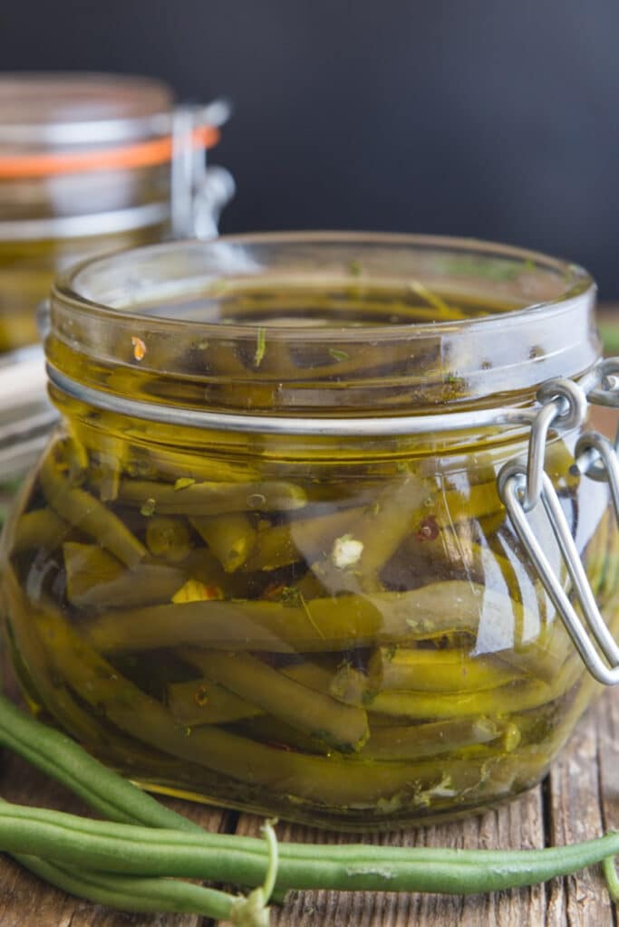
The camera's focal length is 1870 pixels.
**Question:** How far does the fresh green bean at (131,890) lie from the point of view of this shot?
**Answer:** 30.6 centimeters

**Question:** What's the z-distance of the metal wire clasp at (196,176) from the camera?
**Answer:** 54.7 centimeters

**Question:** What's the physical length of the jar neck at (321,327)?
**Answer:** 9.5 centimeters

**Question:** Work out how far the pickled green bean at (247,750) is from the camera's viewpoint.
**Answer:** 32.2 centimeters

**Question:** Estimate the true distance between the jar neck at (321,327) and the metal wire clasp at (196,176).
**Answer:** 21.4 centimeters

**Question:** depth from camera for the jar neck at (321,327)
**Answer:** 34.4 centimeters

